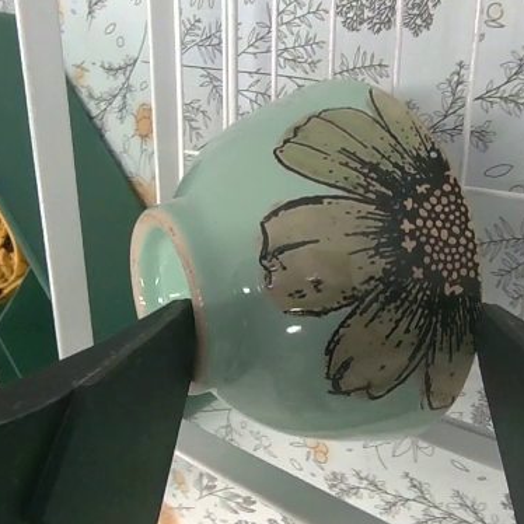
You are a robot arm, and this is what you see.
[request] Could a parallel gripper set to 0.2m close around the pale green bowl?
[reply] Yep
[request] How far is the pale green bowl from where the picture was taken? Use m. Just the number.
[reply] 0.13
